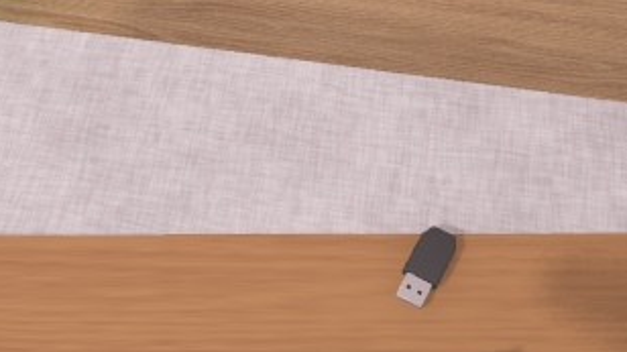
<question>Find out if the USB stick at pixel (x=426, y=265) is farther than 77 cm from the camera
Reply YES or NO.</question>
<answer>NO</answer>
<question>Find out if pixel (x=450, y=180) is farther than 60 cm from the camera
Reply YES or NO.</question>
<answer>NO</answer>
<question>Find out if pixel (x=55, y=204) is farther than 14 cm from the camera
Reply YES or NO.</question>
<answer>YES</answer>
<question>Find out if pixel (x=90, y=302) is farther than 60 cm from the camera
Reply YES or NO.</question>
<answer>NO</answer>
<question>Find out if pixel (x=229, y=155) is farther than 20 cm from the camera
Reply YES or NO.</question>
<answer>YES</answer>
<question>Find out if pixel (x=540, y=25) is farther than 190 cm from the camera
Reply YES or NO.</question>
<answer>NO</answer>
